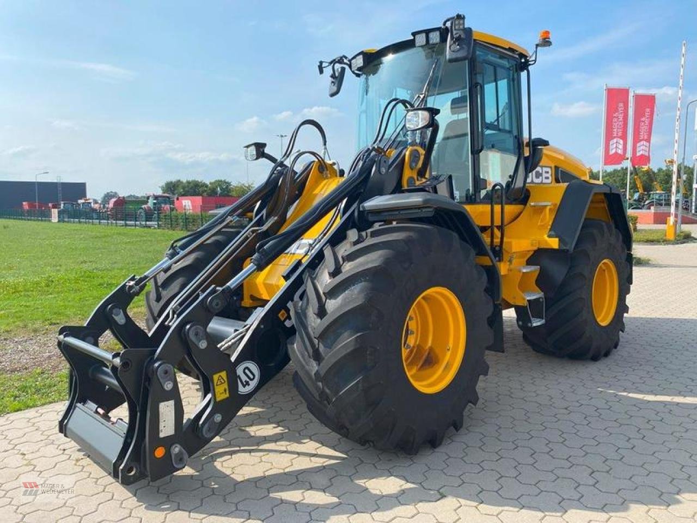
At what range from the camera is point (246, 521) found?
118 inches

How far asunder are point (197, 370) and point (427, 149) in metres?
2.38

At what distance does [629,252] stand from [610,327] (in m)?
1.13

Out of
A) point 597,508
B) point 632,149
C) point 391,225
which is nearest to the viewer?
point 597,508

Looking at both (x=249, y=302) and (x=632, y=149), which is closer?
(x=249, y=302)

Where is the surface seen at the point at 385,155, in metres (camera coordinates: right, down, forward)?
(0.29, -0.82, 4.52)

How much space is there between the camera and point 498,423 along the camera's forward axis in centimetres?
432

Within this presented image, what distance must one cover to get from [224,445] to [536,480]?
201 cm

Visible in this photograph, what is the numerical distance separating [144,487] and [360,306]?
1625 millimetres

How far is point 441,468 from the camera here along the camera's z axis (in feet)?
11.7

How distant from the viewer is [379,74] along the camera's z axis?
528 cm

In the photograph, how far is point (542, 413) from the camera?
4555mm

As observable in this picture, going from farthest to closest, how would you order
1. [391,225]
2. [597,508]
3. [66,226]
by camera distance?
[66,226] → [391,225] → [597,508]

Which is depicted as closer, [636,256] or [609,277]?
[609,277]

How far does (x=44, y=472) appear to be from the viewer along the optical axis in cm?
357

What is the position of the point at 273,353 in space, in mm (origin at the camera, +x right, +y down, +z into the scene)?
(-494, 605, 3816)

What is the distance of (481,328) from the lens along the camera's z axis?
3.97 metres

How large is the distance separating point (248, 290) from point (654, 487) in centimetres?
296

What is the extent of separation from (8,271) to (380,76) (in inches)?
492

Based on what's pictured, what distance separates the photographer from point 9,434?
4203mm

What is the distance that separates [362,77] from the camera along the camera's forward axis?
5.52 metres

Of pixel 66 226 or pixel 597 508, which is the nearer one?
pixel 597 508

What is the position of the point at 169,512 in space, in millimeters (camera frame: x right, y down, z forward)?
(-951, 1336, 3096)
